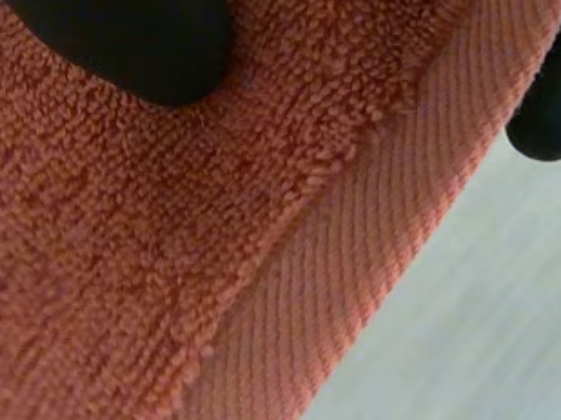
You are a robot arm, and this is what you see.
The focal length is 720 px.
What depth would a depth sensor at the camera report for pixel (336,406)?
~0.571 metres

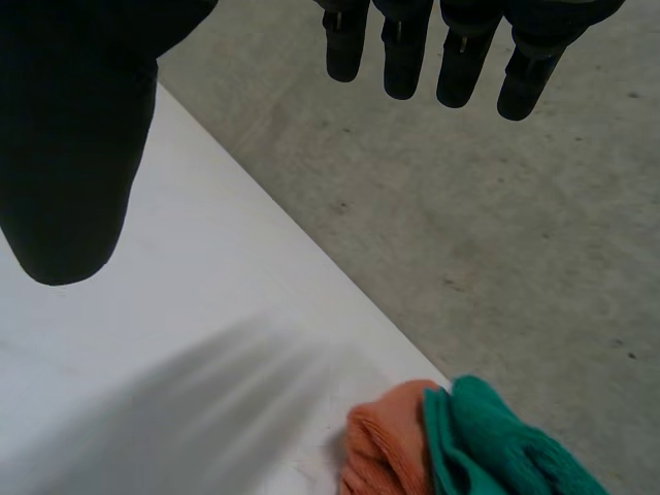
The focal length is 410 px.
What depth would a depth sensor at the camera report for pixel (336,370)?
~0.397 metres

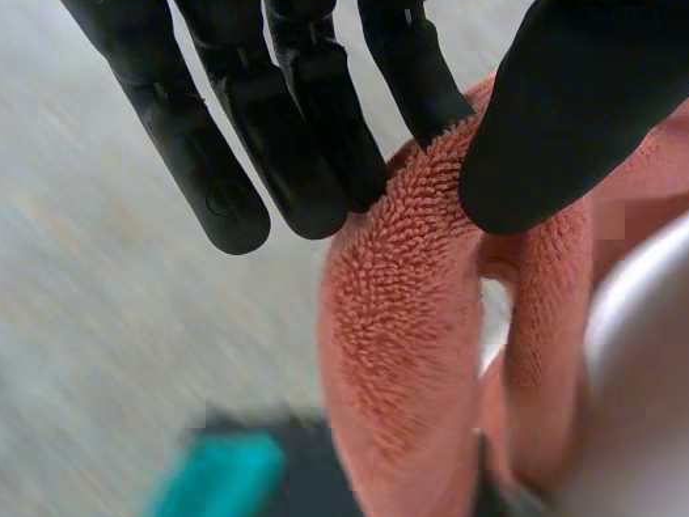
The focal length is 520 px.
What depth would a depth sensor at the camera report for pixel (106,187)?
~0.578 metres

